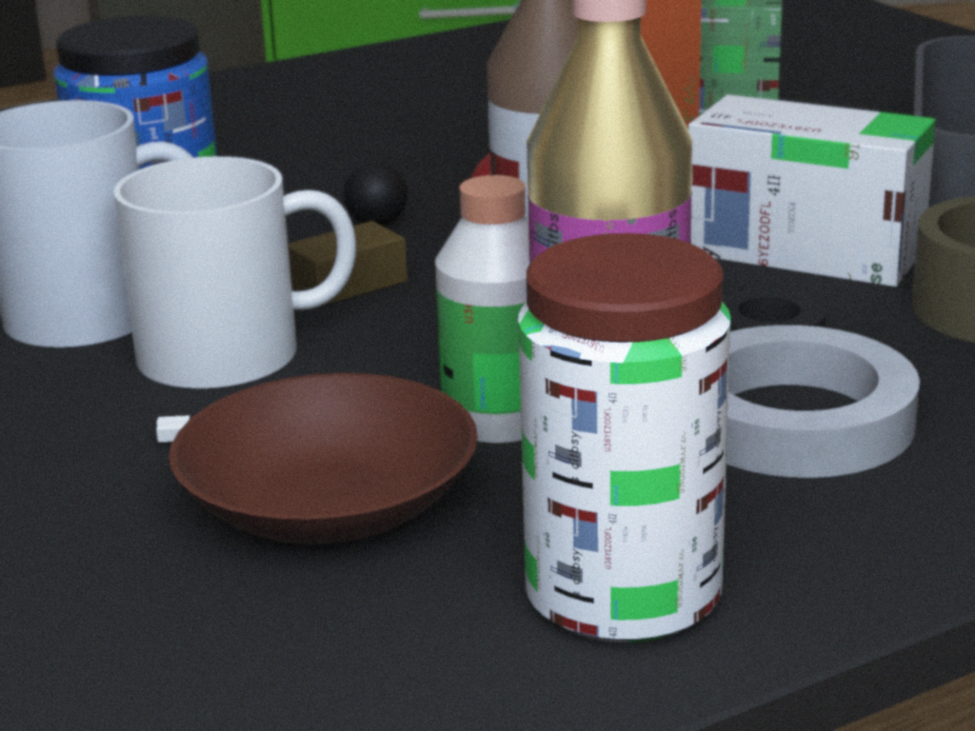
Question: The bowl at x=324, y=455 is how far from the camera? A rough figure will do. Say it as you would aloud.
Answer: eighty-one centimetres

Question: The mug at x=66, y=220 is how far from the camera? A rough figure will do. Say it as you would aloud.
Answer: ninety-one centimetres

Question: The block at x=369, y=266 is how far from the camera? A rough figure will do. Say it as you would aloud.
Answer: ninety-nine centimetres

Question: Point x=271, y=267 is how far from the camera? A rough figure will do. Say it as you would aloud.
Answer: eighty-nine centimetres

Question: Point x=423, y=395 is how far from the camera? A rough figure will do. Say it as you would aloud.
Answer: eighty-one centimetres

